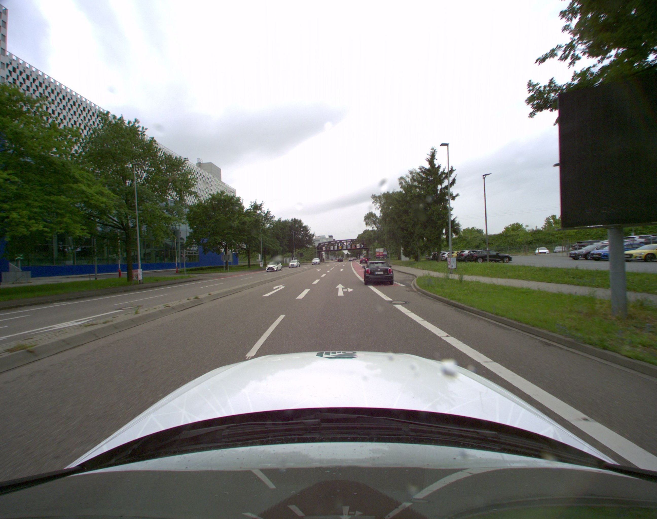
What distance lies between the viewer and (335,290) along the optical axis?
1201 centimetres

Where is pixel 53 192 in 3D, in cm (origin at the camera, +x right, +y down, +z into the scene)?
(-1775, -409, 1561)

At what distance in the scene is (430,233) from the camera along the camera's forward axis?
2678 centimetres

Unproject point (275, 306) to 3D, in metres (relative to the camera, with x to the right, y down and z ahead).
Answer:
(-1.89, 1.55, 8.02)

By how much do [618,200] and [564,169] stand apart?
1071 millimetres

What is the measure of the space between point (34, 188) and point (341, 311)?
2056 cm

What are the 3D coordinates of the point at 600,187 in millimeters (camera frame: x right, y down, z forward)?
(5247, -1369, 4831)

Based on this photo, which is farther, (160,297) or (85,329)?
(160,297)

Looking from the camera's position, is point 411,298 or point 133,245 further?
point 133,245

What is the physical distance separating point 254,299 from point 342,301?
11.3 ft

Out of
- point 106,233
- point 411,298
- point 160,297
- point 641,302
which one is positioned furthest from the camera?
point 106,233

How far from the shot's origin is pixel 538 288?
933 cm

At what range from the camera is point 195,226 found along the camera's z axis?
4114 centimetres

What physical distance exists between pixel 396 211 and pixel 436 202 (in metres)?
8.81

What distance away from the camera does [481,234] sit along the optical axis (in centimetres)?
6869

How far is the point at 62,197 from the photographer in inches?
600

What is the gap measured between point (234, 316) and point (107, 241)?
26266 mm

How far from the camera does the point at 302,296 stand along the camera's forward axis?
1018 centimetres

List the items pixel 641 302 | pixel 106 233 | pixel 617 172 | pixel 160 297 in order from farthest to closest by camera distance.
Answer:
pixel 106 233, pixel 160 297, pixel 641 302, pixel 617 172

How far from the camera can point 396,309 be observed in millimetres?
7332

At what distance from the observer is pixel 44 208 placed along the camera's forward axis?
16457mm

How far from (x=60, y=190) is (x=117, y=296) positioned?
9.49 m

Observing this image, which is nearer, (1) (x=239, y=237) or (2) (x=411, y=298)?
(2) (x=411, y=298)
